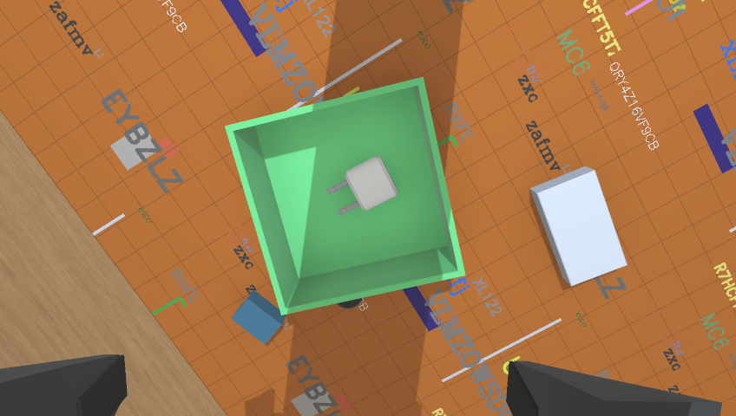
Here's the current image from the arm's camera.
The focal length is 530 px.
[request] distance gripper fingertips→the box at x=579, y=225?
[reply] about 33.8 cm
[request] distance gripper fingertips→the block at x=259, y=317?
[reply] about 32.9 cm
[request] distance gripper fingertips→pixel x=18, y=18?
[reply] about 42.4 cm
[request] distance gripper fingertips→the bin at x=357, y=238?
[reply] about 31.6 cm
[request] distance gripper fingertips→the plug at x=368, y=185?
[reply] about 29.6 cm
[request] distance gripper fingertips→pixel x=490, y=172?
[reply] about 32.9 cm
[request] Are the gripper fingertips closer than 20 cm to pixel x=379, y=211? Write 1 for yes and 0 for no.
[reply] 0
